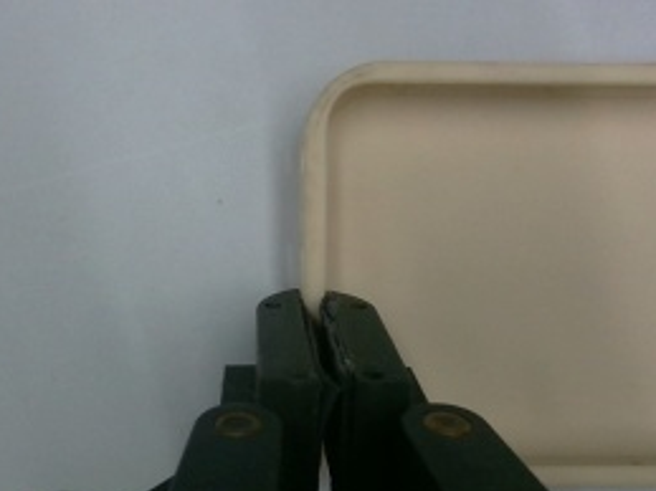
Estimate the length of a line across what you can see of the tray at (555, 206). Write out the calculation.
Real span ~ 7.8 cm
Edge pixels: (552, 67), (552, 482)
Apparent span = 482 - 67 = 415 px
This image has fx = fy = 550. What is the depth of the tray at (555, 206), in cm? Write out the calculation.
Depth = focal length * real span / apparent span = 550 * 7.8 / 415 = 10.3 cm
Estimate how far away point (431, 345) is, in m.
0.096
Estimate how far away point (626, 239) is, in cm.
11.2
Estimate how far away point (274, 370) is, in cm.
7.3
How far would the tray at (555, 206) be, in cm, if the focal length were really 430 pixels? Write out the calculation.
Depth = focal length * real span / apparent span = 430 * 7.8 / 415 = 8.1 cm
